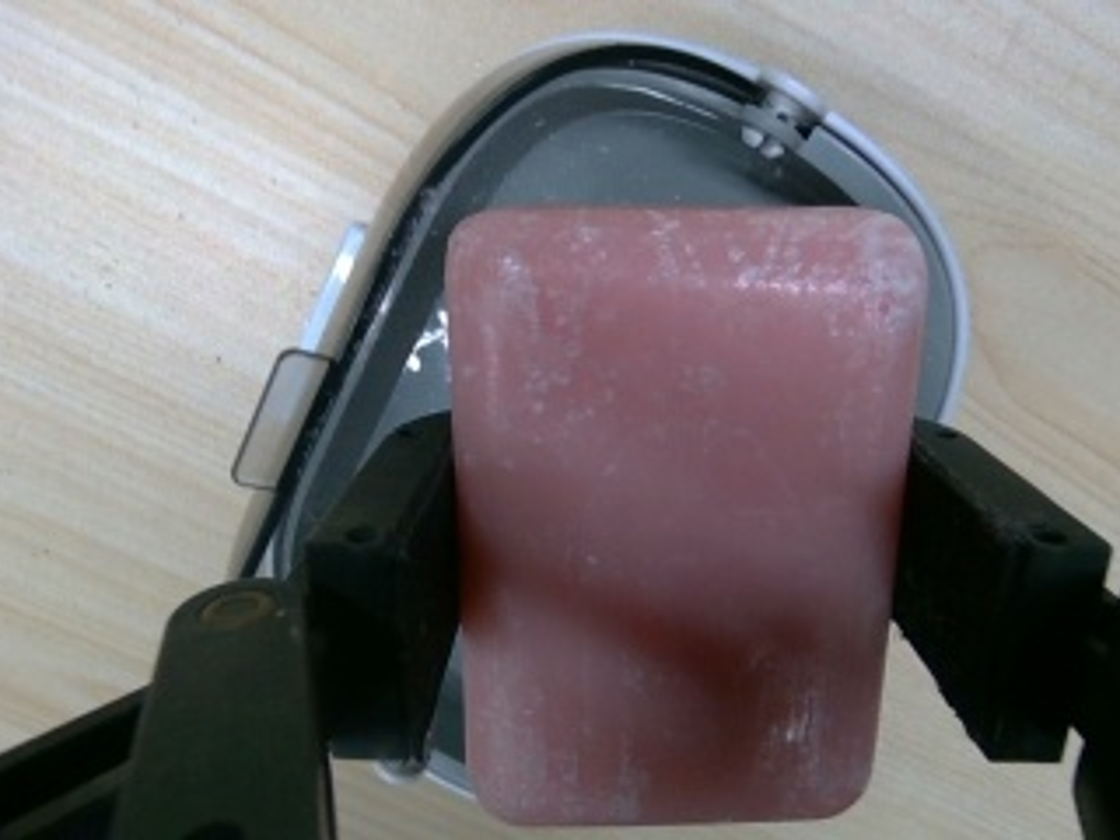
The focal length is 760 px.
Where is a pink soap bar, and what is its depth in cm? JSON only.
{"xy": [684, 341], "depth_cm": 7.7}
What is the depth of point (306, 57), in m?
0.142
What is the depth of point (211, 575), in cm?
17.7
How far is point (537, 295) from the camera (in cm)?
7.6
